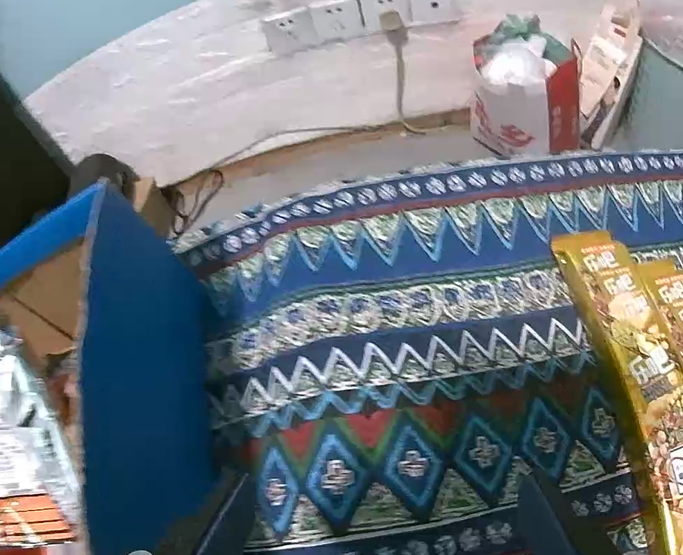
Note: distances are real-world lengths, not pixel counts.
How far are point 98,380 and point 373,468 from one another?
0.127 m

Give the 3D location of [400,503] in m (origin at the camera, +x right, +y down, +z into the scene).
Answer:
(0.026, 0.102, 0.172)

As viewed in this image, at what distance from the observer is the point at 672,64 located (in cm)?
50.7

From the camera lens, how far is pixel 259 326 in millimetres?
246

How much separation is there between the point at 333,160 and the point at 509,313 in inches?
28.30

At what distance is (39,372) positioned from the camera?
0.541ft

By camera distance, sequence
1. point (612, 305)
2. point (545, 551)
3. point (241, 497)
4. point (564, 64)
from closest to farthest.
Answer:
point (545, 551)
point (241, 497)
point (612, 305)
point (564, 64)

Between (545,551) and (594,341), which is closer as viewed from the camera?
(545,551)

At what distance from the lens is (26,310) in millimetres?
249

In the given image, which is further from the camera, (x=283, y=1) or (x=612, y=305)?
(x=283, y=1)

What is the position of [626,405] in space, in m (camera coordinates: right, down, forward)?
(0.138, 0.057, 0.167)

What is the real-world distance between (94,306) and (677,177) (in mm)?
370

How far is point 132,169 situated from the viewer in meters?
0.864

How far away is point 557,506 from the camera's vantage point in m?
0.075

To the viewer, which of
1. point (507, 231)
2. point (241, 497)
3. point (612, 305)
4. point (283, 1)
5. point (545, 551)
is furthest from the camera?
point (283, 1)

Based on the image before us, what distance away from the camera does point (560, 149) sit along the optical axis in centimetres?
67.3

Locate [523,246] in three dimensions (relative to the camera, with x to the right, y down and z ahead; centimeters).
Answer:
(11.0, -2.2, 24.5)

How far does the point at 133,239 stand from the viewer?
20.7 centimetres

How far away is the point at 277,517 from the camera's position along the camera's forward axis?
182 mm

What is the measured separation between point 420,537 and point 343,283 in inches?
5.54

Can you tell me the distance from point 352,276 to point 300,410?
8.2cm

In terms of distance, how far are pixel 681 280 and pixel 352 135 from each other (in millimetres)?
775

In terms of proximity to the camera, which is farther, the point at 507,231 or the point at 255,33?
the point at 255,33
